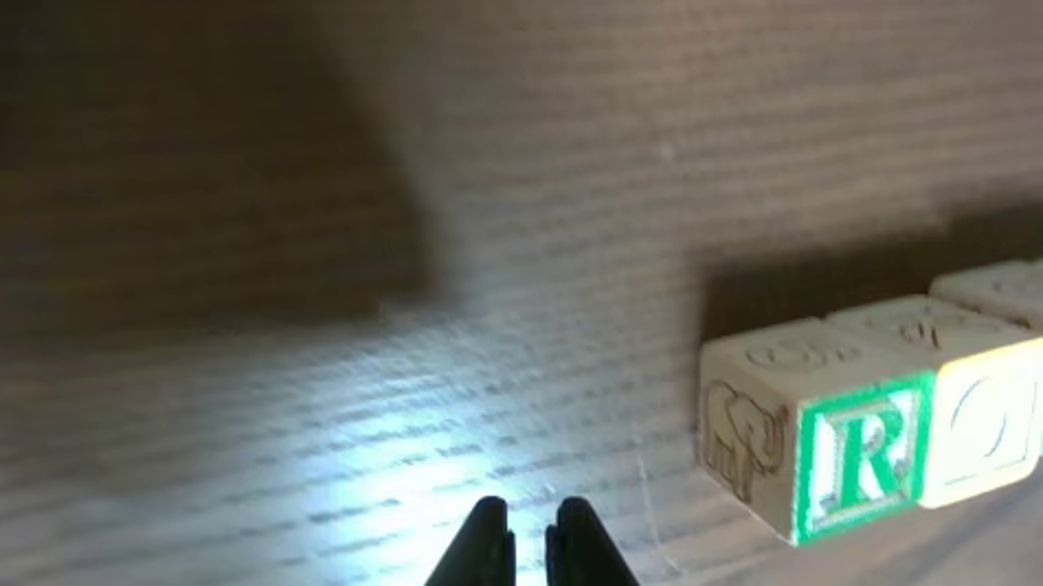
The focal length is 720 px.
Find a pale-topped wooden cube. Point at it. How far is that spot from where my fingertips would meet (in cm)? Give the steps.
Where the fingertips would meet: at (518, 539), depth ≈ 9.5 cm
Pale-topped wooden cube: at (987, 358), depth ≈ 12.9 cm
Ahead = object depth - fingertip depth = 12.9 - 9.5 = 3.4 cm
Right of the fingertips ≈ 8.5 cm
Down from the fingertips ≈ -2.1 cm
Total distance = √(ahead² + right² + down²) = √(3.4² + 8.5² + (-2.1)²) = 9.4 cm
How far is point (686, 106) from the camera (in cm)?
12.9
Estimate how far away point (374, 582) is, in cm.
13.2
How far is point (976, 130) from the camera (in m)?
0.155
